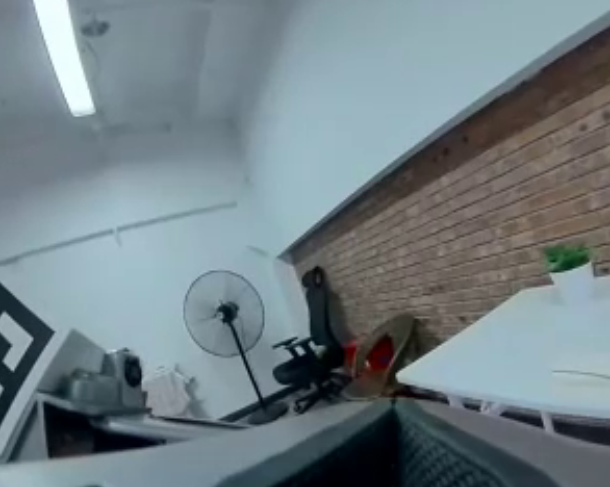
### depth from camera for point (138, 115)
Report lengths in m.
3.29 metres

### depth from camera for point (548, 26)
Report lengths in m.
0.62 metres

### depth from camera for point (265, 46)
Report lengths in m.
2.51 metres

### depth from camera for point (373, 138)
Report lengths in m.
1.50 metres

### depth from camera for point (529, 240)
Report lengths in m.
0.97 metres

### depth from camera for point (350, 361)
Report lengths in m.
2.46 metres

